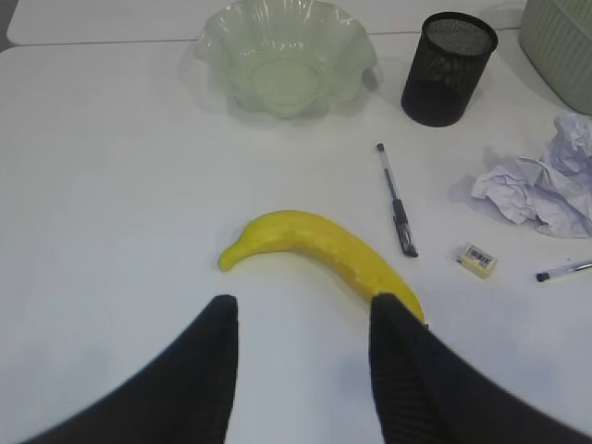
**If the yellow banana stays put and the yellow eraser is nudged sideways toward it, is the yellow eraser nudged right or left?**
Left

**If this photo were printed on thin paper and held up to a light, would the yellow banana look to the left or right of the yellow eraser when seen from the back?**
Right

